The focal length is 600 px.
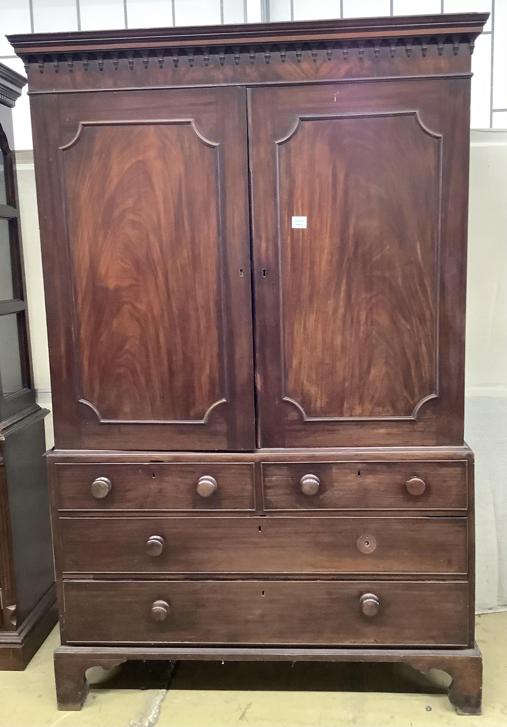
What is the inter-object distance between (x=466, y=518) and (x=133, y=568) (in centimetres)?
101

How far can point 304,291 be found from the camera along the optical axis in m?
1.72

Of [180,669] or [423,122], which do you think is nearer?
[423,122]

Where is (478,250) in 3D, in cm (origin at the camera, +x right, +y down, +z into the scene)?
(84, -42, 224)

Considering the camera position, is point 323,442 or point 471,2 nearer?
point 323,442

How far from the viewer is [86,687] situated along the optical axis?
6.26ft

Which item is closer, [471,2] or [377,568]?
[377,568]

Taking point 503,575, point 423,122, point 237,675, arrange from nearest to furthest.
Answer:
point 423,122, point 237,675, point 503,575

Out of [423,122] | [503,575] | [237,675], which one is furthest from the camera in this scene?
[503,575]

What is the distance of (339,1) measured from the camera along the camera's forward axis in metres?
2.23

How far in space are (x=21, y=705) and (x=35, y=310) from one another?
4.62ft

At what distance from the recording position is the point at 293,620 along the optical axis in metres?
1.83

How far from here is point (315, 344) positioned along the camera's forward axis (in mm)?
1738

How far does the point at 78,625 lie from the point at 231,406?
846 millimetres

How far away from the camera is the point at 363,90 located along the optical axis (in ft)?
5.31

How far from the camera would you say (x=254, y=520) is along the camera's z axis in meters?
1.81

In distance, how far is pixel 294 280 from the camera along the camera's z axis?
171cm

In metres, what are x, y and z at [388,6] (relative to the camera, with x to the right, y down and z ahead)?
(0.50, -1.32, 2.22)

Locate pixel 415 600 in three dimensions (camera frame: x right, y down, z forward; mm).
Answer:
(483, 704, 1790)

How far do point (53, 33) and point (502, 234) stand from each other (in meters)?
1.63

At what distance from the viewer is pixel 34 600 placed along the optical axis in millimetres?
2225

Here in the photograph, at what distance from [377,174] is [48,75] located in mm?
954

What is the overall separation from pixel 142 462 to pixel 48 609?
93 centimetres
